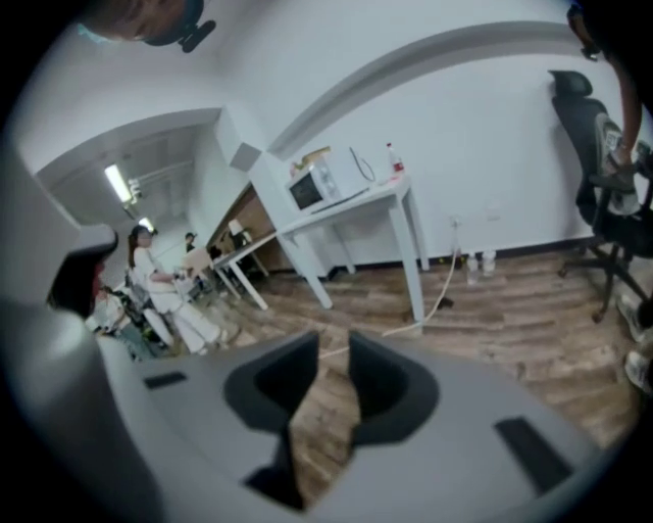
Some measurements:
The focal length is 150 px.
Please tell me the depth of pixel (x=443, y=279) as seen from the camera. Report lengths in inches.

about 37.8 in

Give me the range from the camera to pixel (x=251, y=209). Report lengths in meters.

about 2.145 m

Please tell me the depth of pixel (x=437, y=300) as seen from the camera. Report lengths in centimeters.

about 84.6 cm

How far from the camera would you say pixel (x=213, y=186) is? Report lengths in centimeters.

about 218.8 cm

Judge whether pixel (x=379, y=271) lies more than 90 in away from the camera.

no

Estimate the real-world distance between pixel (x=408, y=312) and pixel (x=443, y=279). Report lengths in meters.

about 0.379 m

